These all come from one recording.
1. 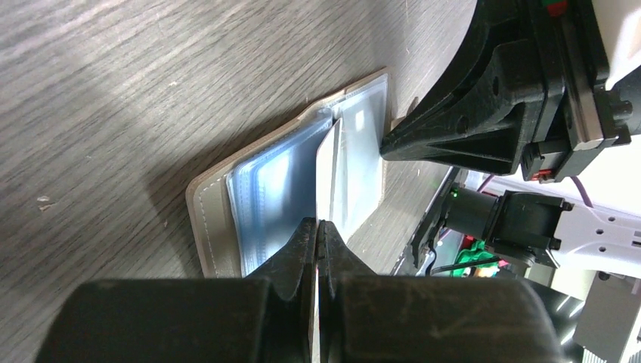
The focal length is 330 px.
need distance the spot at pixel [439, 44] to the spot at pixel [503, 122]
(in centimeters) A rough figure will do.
The distance of the spot at pixel [439, 44] from the spot at pixel [503, 122] is about 16 cm.
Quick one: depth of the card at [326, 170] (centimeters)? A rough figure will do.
From the lens, the card at [326, 170] is about 16 cm away.
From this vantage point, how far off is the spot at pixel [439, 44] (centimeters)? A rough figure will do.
Looking through the camera, the spot at pixel [439, 44] is about 27 cm away.
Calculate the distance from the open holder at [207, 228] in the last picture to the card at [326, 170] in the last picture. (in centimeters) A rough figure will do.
The real-world distance between the open holder at [207, 228] in the last picture and the card at [326, 170] in the last picture is approximately 7 cm.
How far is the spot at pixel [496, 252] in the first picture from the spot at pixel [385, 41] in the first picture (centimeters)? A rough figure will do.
The actual distance between the spot at pixel [496, 252] in the first picture and the spot at pixel [385, 41] in the first picture is close to 33 cm.
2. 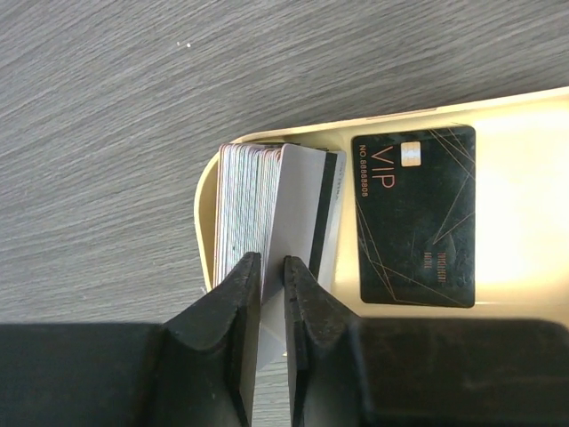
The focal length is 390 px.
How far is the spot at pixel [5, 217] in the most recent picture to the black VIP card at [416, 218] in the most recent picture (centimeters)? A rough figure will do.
Taking depth into account, the spot at pixel [5, 217] in the most recent picture and the black VIP card at [416, 218] in the most recent picture are 29 cm apart.
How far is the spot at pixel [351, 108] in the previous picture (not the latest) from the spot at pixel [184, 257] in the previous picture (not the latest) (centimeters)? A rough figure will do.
The distance of the spot at pixel [351, 108] in the previous picture (not the latest) from the spot at pixel [184, 257] in the previous picture (not the latest) is about 11 cm.
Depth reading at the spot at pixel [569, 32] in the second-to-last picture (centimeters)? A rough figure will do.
The spot at pixel [569, 32] in the second-to-last picture has a depth from the camera of 11 cm.
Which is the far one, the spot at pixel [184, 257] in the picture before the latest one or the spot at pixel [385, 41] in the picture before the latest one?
Depth comparison of the spot at pixel [184, 257] in the picture before the latest one and the spot at pixel [385, 41] in the picture before the latest one: the farther is the spot at pixel [385, 41] in the picture before the latest one.
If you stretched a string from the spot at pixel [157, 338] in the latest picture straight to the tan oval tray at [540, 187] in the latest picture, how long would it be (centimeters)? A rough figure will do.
The distance separating the spot at pixel [157, 338] in the latest picture and the tan oval tray at [540, 187] in the latest picture is roughly 18 cm.
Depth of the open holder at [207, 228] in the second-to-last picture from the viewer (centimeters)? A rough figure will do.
The picture puts the open holder at [207, 228] in the second-to-last picture at a depth of 12 cm.
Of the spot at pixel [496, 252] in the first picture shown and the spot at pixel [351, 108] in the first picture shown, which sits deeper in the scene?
Comparing the spot at pixel [351, 108] in the first picture shown and the spot at pixel [496, 252] in the first picture shown, the more distant object is the spot at pixel [496, 252] in the first picture shown.
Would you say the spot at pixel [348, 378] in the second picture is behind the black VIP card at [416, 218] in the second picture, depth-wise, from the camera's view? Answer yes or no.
no
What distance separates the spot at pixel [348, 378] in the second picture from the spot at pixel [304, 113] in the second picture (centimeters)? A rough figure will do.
The distance from the spot at pixel [348, 378] in the second picture to the spot at pixel [304, 113] in the second picture is 17 cm.
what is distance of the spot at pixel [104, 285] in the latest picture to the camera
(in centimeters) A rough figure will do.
The distance between the lens and the spot at pixel [104, 285] in the latest picture is 26 cm.
